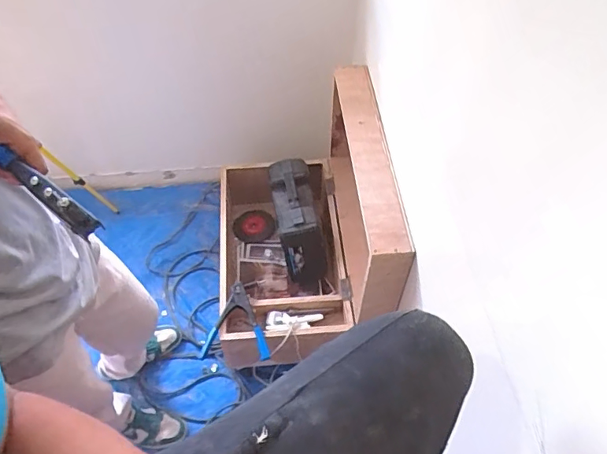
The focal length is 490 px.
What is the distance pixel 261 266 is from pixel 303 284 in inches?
6.23

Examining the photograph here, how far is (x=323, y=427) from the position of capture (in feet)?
1.398

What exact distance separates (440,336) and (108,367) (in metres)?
1.244

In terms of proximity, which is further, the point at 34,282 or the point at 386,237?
the point at 386,237

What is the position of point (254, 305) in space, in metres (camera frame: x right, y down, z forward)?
(-0.144, 0.232, 1.440)

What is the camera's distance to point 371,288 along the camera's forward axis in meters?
1.147

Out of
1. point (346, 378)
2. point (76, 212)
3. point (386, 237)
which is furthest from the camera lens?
point (386, 237)

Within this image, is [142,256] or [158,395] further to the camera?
[142,256]

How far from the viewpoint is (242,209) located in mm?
1867

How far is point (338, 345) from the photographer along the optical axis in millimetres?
498

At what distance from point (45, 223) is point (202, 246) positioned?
1100 millimetres

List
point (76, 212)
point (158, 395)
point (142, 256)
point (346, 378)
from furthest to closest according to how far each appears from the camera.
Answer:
point (142, 256) > point (158, 395) > point (76, 212) > point (346, 378)

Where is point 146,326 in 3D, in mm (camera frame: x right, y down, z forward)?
(-367, 234, 1146)

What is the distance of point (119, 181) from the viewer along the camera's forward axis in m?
2.067

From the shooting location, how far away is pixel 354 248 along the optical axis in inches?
59.03

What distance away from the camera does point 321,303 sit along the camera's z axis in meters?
1.464

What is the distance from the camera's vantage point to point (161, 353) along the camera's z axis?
161.4 cm

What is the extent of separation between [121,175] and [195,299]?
66.3 centimetres

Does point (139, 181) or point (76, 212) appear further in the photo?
point (139, 181)

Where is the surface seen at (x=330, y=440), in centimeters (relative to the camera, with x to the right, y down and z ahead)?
(2.3, 18.5, 42.2)

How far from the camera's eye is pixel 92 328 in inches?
41.98

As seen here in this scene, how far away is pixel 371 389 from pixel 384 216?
0.718m

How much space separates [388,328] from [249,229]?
53.43 inches
